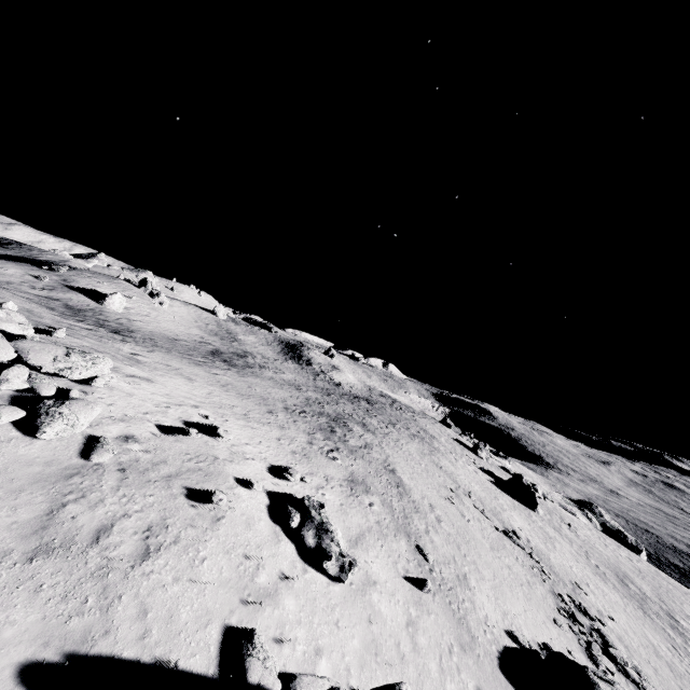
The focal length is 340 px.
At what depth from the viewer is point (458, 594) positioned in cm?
1603

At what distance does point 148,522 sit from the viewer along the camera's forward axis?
9000 mm

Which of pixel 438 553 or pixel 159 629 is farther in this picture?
pixel 438 553

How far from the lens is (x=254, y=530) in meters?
10.8

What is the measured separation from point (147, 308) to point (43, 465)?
164ft

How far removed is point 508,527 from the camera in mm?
30656

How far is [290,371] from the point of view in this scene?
61.0m

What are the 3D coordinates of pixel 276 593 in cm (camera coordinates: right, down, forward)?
(-186, 676, 938)

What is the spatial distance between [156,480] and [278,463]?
23.2 ft

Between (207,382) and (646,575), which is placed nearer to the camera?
(207,382)

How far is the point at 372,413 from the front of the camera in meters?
47.5

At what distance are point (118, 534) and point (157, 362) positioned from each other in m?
18.2

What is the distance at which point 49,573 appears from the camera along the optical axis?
22.7 feet

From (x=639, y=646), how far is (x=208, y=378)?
119 feet

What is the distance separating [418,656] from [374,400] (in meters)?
54.7

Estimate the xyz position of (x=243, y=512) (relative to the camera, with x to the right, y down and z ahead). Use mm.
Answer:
(-3285, 5406, 11125)

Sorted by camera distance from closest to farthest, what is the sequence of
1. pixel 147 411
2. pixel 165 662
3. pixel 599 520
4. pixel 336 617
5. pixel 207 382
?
1. pixel 165 662
2. pixel 336 617
3. pixel 147 411
4. pixel 207 382
5. pixel 599 520

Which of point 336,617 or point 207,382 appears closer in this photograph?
point 336,617

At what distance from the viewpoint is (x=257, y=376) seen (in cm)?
4044

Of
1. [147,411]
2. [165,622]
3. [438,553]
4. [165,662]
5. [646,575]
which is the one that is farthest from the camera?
[646,575]

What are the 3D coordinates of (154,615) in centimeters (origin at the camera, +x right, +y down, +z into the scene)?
(-401, 569, 727)

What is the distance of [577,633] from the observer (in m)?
20.5

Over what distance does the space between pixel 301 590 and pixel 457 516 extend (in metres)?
18.9
